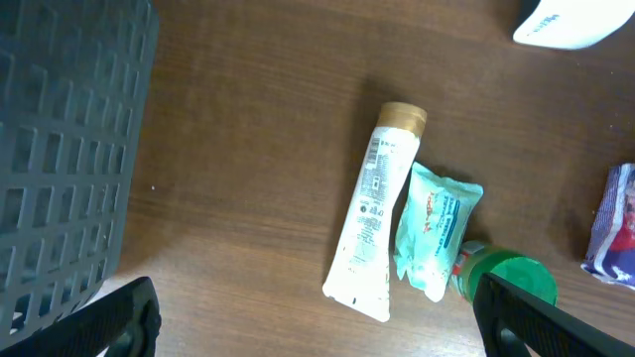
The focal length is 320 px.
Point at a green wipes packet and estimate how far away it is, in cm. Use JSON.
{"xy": [444, 198], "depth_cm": 32.0}
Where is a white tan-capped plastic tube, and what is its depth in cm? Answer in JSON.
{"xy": [355, 286], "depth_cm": 32.6}
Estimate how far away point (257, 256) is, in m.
0.354
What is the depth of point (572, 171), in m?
0.363
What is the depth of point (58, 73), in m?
0.201
